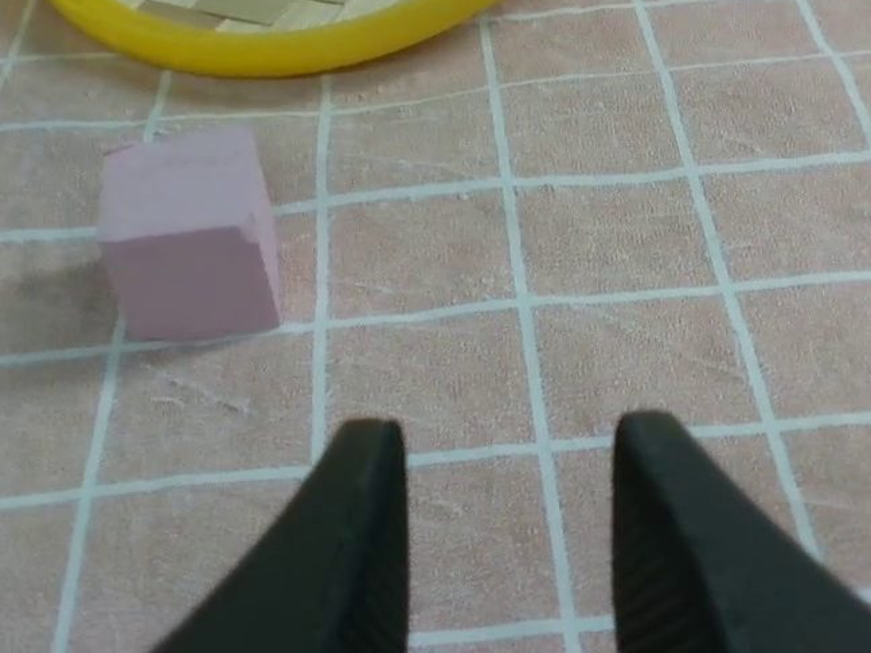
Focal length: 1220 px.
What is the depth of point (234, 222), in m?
0.265
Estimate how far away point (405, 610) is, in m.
0.110
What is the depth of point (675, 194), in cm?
31.2
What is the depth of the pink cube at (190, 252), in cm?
28.2
